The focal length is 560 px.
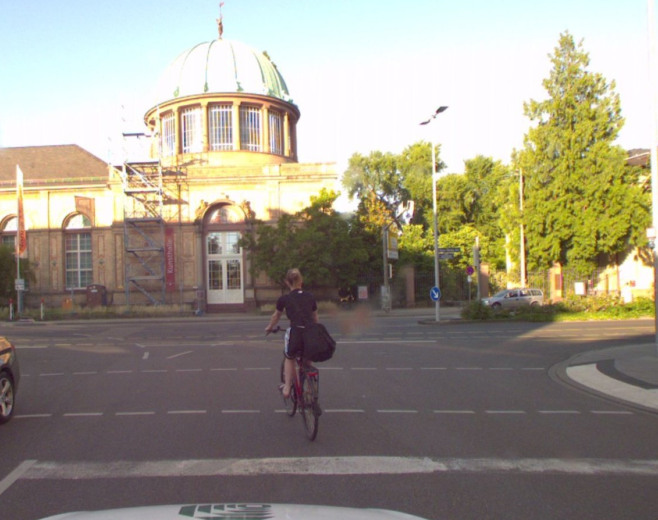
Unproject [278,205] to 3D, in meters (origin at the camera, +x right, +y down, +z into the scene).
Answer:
(-4.09, -3.92, 41.17)

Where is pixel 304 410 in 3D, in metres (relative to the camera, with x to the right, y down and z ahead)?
(-0.33, 1.64, 6.22)

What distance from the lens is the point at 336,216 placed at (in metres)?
38.0

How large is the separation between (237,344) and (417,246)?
96.5 feet

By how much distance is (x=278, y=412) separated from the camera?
7091 millimetres

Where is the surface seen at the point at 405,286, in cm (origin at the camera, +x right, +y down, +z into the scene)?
(504, 200, 4327)

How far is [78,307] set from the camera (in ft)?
114

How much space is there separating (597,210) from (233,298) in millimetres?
26388

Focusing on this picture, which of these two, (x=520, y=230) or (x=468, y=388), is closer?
(x=468, y=388)

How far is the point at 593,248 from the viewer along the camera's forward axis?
4482 centimetres

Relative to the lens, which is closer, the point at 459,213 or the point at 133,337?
the point at 133,337

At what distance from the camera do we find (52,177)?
132ft

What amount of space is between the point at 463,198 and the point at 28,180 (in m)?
50.2

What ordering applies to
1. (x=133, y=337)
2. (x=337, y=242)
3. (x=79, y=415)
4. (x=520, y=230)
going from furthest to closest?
(x=520, y=230) → (x=337, y=242) → (x=133, y=337) → (x=79, y=415)

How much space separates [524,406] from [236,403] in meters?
3.82

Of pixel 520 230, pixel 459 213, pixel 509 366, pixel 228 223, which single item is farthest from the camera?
pixel 459 213

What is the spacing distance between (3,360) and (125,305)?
31.7 meters

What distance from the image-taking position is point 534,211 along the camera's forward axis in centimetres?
4505

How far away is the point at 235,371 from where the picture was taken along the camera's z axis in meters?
10.7

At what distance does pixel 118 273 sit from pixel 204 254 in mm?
6357

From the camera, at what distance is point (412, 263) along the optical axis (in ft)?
145

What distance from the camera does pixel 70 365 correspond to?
11.8 meters
